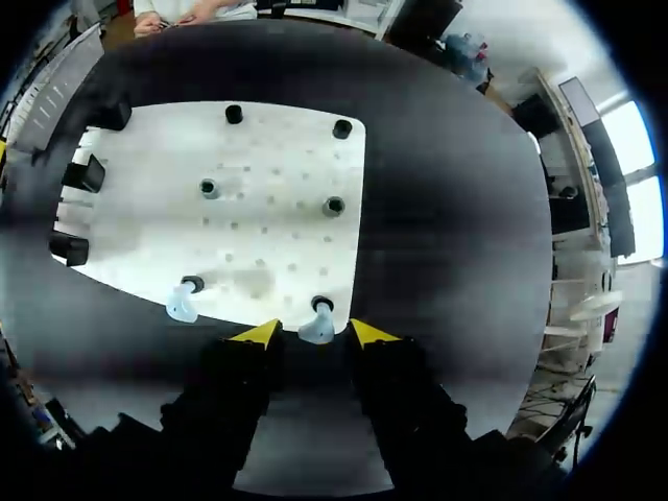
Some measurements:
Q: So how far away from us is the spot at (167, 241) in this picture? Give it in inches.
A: 4.8 inches
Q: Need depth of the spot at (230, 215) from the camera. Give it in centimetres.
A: 13.2 centimetres
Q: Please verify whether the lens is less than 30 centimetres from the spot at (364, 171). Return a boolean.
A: True
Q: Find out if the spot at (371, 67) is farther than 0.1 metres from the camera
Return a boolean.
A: True
